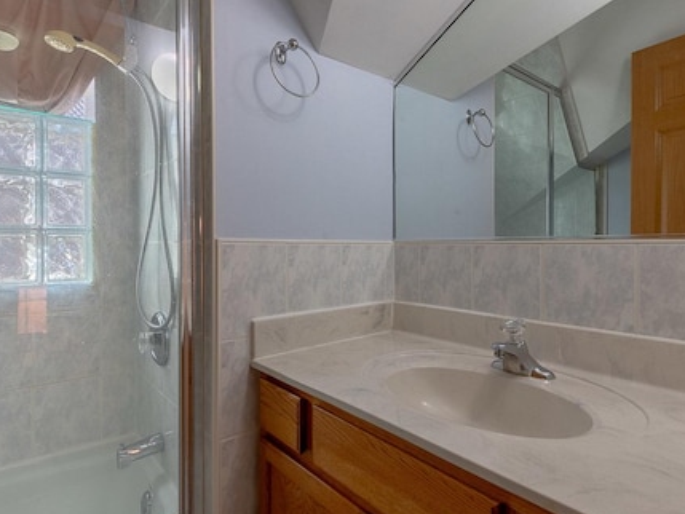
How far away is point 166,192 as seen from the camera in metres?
1.14

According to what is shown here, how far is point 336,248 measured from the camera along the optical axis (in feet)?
4.05

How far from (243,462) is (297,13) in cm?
129

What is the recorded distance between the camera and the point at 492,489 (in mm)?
531

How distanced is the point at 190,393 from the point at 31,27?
3.95ft

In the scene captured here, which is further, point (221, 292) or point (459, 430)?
point (221, 292)

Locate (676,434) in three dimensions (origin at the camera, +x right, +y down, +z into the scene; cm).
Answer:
(52, 28, 61)

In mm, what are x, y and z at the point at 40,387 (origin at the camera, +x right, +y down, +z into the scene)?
(-979, 422, 1222)

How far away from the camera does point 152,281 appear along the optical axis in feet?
3.94

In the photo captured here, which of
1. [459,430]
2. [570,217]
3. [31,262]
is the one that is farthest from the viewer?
[31,262]

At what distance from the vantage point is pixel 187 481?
104 cm

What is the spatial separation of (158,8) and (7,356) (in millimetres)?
1157

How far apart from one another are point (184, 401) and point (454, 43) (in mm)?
1392

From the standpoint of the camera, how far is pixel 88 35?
1.22 m

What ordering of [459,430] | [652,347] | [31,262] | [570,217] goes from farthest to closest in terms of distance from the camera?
[31,262] → [570,217] → [652,347] → [459,430]

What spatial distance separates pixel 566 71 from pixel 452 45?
40cm

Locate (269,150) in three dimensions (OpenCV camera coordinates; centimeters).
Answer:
(-21, -30, 109)

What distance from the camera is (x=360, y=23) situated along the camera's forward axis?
1136 millimetres

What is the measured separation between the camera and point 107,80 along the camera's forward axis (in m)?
1.24

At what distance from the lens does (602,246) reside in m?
0.92

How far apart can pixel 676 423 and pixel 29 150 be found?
174cm

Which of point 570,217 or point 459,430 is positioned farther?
point 570,217

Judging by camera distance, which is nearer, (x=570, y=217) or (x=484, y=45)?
(x=570, y=217)
